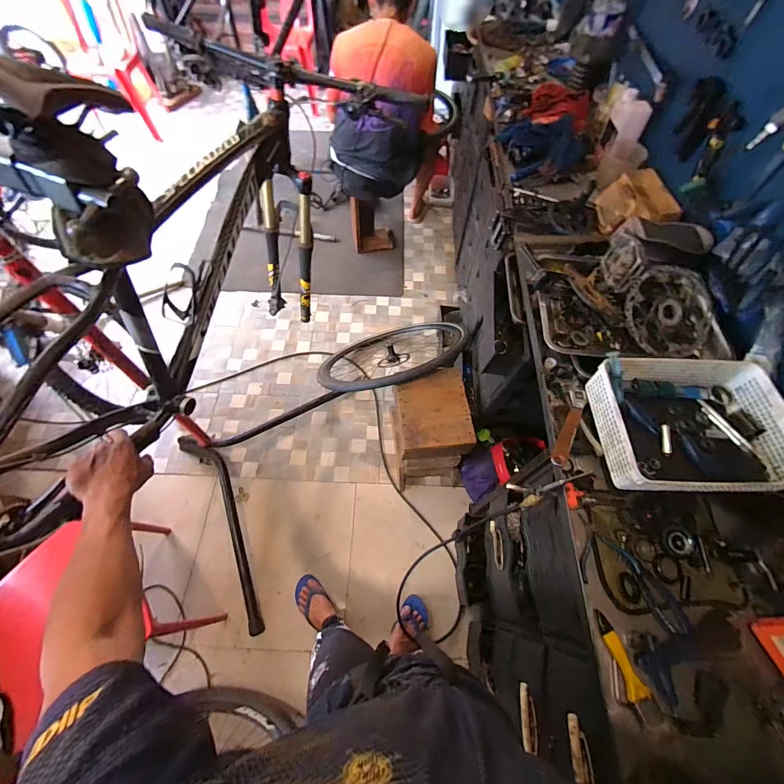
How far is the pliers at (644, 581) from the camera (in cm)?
61.5
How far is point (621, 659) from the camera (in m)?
0.554
